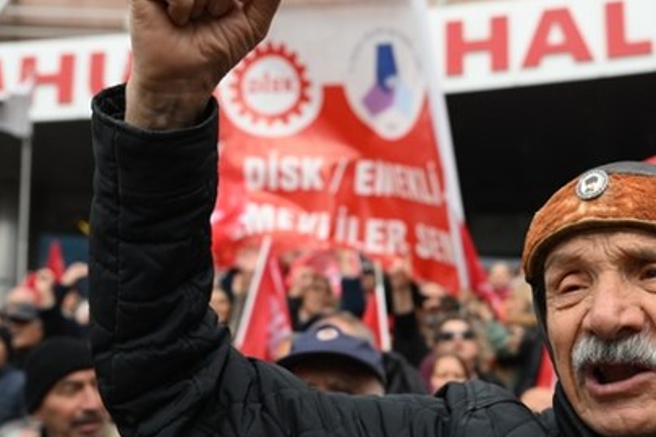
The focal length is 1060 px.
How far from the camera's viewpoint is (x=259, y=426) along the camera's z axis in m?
1.44

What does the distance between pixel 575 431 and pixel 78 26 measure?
19.5m

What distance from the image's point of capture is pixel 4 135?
1702 cm

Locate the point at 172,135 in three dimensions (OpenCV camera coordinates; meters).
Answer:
(-0.20, -0.11, 1.36)

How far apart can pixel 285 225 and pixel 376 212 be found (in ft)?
1.48

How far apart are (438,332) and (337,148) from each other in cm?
131

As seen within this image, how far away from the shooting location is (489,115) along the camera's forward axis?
15370mm

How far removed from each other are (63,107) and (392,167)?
1069 cm

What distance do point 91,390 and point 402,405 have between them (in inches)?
88.9

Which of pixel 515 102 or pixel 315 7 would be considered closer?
pixel 315 7

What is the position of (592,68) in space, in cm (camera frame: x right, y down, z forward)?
(332, -188, 1316)

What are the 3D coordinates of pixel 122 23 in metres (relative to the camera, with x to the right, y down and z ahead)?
(-3.85, -3.66, 20.25)

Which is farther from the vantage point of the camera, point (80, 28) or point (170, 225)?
point (80, 28)

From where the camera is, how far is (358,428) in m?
1.50

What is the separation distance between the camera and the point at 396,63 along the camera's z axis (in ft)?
17.7

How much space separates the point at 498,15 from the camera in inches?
539

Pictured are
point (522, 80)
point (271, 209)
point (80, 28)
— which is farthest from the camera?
point (80, 28)

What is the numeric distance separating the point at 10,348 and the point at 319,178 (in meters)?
3.00

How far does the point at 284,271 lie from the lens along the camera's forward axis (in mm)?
8914

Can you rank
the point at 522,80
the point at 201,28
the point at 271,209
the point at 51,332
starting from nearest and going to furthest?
1. the point at 201,28
2. the point at 271,209
3. the point at 51,332
4. the point at 522,80

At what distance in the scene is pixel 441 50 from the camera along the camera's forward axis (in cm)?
1387

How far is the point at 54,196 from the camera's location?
2035 cm

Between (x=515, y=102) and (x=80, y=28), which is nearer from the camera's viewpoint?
(x=515, y=102)
